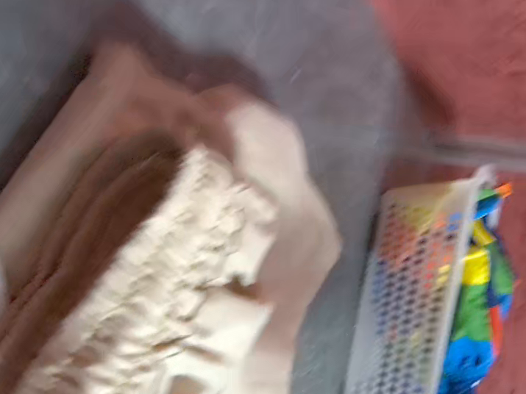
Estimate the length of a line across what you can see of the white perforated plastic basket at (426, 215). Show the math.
Physical span ~ 10.6 cm
Edges: (361, 294), (452, 310)
Apparent span = sqrt((452 - 361)**2 + (310 - 294)**2) = 92 px
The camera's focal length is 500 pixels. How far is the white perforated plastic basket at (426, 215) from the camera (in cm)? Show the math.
Depth = focal length * physical span / apparent span = 500 * 10.6 / 92 = 57.6 cm
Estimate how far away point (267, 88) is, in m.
0.332
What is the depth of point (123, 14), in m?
0.221
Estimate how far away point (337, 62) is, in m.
0.419
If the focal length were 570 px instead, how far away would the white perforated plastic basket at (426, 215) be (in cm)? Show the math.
Depth = focal length * physical span / apparent span = 570 * 10.6 / 92 = 65.7 cm
